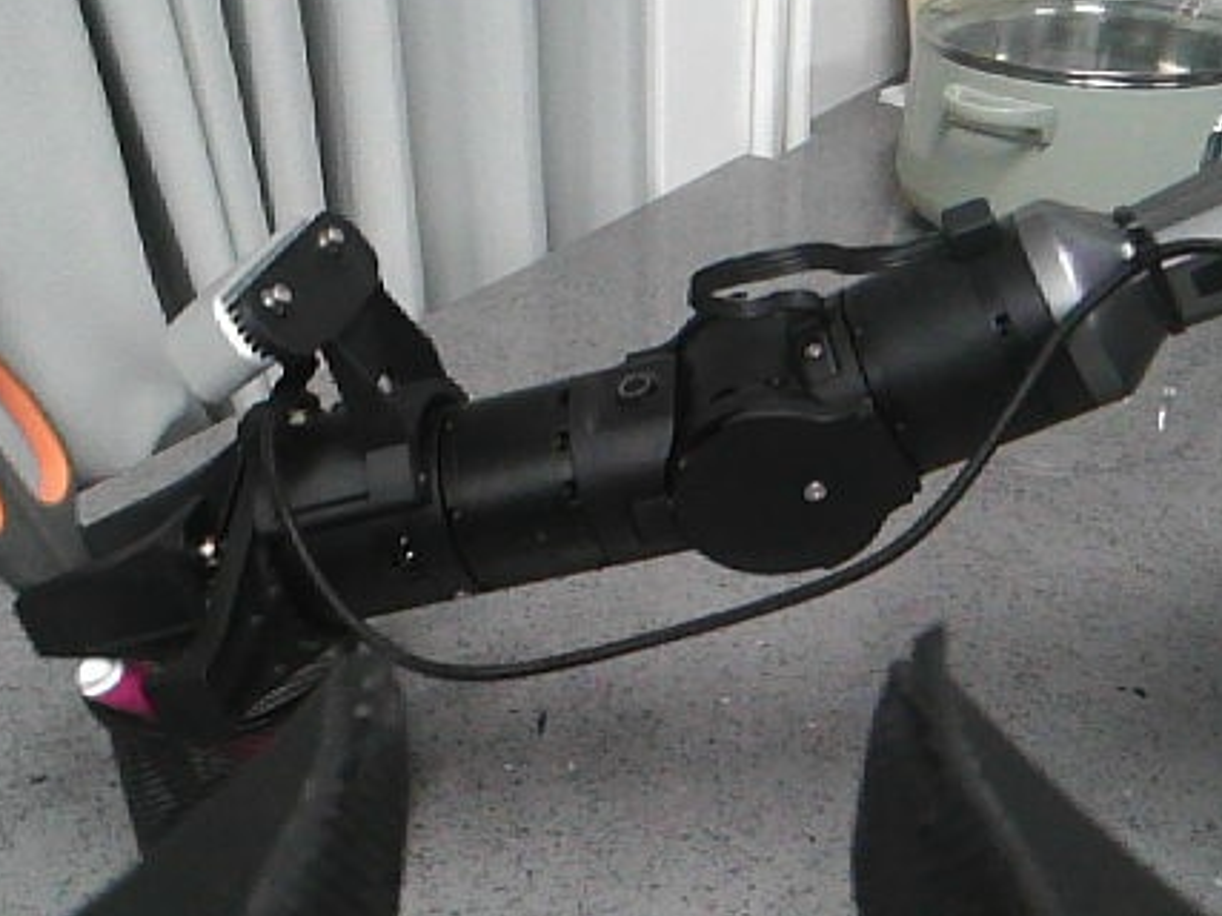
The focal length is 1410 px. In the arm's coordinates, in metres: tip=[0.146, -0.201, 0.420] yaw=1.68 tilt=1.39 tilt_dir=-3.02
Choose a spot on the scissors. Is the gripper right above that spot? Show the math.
Scissors: pixel (21, 533)
Going straight down, the gripper lands: below the image
Error right in the image ≈ -0.183 m
Error up in the image ≈ 0.243 m
Image right, in the arm's axes = (cos(yaw), sin(yaw)) = (cos(1.68), sin(1.68)) = (-0.109, 0.994)
Image up, in the arm's axes = (-sin(yaw), cos(yaw)) = (-0.994, -0.109)
Move = error right · image right + error up · image up = -0.183 · (-0.109, 0.994) + 0.243 · (-0.994, -0.109) = (-0.222, -0.208) m
New position = tip + move = (0.146, -0.201) + (-0.222, -0.208) = (-0.076, -0.409) m
Length of the move = √((-0.222)² + (-0.208)²) = 0.304 m
Lined up (within 0.02 m)? 0.304 ≥ 0.02, so no
